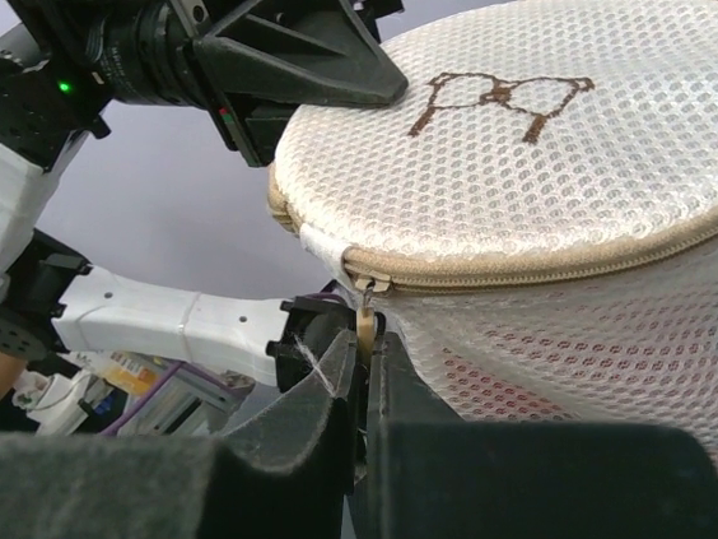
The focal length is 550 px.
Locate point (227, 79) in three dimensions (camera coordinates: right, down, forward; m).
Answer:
(-0.051, -0.074, 0.219)

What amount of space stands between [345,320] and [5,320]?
0.275 metres

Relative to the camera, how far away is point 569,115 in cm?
15.3

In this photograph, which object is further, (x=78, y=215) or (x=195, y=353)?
(x=78, y=215)

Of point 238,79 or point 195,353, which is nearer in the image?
point 238,79

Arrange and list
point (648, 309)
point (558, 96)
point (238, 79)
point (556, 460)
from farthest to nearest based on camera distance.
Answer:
point (238, 79)
point (558, 96)
point (648, 309)
point (556, 460)

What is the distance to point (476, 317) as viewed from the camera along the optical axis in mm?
138

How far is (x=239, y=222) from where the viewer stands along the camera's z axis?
74.8 cm

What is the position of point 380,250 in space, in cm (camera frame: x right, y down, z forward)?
(0.5, -0.5, 13.8)

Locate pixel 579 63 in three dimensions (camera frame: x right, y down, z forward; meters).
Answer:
(0.069, -0.065, 0.169)

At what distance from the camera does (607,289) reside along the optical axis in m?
0.128

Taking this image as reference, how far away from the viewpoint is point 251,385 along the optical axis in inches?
32.43

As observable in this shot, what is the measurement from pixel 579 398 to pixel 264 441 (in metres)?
0.107

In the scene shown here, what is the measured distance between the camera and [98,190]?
27.20 inches

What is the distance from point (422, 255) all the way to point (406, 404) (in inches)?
1.97

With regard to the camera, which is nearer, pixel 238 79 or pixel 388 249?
pixel 388 249

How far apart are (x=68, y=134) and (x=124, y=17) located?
0.266 ft

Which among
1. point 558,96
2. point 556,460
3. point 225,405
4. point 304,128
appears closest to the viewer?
point 556,460

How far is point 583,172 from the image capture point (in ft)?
0.443

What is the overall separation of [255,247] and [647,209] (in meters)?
0.680

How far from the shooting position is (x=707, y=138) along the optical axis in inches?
5.09

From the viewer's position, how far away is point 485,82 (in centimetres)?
17.8

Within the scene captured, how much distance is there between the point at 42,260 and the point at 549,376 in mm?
475
